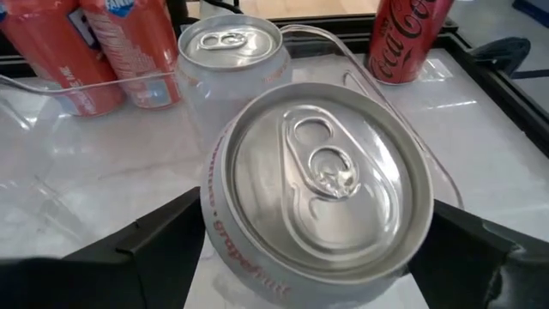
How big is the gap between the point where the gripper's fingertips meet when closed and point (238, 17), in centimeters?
11.1

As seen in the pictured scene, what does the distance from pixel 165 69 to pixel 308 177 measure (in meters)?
0.243

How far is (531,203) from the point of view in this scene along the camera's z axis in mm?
226

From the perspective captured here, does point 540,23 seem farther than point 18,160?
Yes

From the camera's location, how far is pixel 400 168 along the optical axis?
8.3 centimetres

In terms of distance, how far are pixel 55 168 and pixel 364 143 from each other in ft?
0.913

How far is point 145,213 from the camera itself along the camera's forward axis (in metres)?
0.220

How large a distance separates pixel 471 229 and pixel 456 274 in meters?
0.012

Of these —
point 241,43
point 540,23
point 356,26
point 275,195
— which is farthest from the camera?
point 540,23

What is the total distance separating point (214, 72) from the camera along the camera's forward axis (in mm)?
138

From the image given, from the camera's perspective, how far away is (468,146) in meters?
0.266

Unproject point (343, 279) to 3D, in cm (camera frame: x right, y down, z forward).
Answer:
(1.7, 3.0, 6.5)

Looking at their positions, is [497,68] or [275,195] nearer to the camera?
[275,195]

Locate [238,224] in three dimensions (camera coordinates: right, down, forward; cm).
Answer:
(-0.8, 1.7, 6.7)

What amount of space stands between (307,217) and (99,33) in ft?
0.849

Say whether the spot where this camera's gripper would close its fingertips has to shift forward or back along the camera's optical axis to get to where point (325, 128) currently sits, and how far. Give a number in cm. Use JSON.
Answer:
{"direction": "back", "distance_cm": 2.9}

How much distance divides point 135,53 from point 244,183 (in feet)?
0.763

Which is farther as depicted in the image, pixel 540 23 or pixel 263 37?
pixel 540 23

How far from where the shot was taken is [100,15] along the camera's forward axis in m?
0.224

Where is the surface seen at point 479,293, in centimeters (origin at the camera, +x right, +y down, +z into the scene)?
(4.9, 3.3, 6.5)

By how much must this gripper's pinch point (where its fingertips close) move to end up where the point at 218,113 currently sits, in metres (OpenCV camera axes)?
(-0.041, -0.041, 0.044)

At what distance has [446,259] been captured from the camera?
0.246 feet

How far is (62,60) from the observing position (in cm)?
23.8

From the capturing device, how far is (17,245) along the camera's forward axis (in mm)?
202

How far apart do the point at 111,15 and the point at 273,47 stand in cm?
16.4

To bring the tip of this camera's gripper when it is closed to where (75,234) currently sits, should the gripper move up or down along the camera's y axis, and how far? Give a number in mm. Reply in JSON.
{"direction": "down", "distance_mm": 43}

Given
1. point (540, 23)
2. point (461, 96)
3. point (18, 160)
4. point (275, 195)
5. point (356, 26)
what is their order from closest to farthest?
point (275, 195) → point (18, 160) → point (461, 96) → point (356, 26) → point (540, 23)
